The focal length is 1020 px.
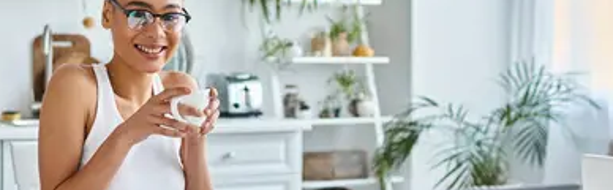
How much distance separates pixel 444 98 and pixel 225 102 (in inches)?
43.7

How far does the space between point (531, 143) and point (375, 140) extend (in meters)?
0.69

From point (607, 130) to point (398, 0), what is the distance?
41.8 inches

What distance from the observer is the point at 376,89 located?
476 cm

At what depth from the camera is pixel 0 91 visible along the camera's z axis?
3.97m

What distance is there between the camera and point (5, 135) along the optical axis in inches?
131

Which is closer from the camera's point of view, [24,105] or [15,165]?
[15,165]

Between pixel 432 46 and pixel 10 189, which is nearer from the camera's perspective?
pixel 10 189

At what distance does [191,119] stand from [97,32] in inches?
106

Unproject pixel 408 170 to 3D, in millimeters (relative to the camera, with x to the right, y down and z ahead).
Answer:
(452, 334, 4571)

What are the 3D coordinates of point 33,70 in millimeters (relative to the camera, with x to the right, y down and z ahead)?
(-1085, -98, 4010)

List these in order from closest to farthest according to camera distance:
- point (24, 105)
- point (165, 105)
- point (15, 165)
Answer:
point (165, 105) < point (15, 165) < point (24, 105)

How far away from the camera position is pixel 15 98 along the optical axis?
4.00 metres

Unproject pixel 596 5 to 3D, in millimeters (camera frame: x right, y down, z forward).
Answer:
(1139, -351, 4103)

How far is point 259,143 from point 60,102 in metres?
2.21

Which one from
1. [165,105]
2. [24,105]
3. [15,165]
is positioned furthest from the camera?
[24,105]

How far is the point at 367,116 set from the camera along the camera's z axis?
4459mm

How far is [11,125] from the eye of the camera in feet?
11.3

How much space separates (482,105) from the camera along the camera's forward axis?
4732 millimetres

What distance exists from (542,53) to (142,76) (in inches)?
119

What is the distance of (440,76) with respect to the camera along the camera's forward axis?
15.2 ft

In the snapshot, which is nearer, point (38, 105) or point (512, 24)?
point (38, 105)

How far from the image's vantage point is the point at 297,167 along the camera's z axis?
3908 millimetres
